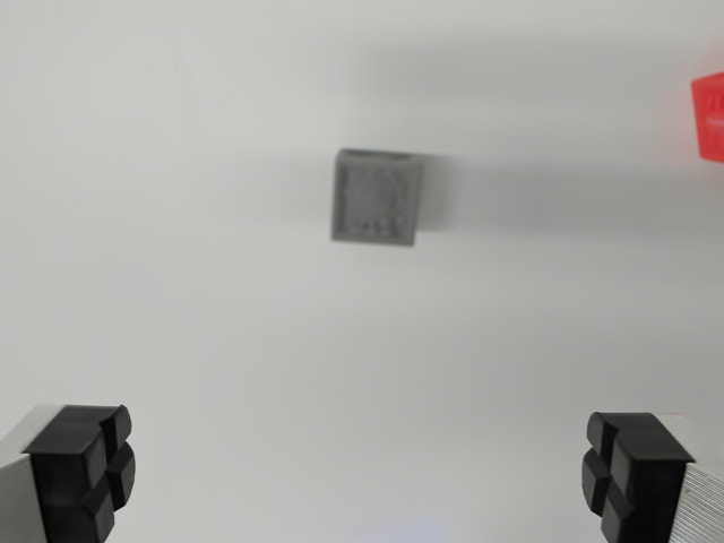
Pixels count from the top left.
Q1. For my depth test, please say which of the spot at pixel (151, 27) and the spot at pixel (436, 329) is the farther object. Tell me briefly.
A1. Looks like the spot at pixel (436, 329).

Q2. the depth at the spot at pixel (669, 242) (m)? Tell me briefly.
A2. Maybe 0.416 m.

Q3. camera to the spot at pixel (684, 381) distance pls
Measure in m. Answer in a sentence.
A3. It's about 0.448 m away.

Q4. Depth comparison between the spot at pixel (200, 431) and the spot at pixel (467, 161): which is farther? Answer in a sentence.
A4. I think the spot at pixel (200, 431).

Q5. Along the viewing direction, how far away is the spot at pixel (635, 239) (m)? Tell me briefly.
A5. About 0.416 m from the camera.

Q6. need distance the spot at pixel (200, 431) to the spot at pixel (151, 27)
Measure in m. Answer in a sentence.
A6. My estimate is 0.304 m.

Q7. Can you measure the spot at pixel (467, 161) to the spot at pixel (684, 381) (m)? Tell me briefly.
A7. ~0.244 m

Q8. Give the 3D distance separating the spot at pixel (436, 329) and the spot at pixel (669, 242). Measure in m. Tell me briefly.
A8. About 0.179 m.

